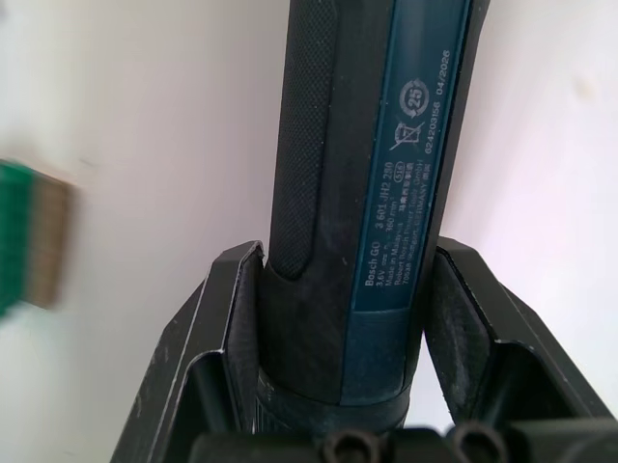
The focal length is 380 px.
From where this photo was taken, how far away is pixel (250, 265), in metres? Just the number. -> 0.081
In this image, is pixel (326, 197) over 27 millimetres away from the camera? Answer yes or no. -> yes
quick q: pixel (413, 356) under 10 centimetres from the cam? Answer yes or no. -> yes
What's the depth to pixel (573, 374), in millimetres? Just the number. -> 57
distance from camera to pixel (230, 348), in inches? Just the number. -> 2.4
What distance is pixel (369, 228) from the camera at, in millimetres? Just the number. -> 66
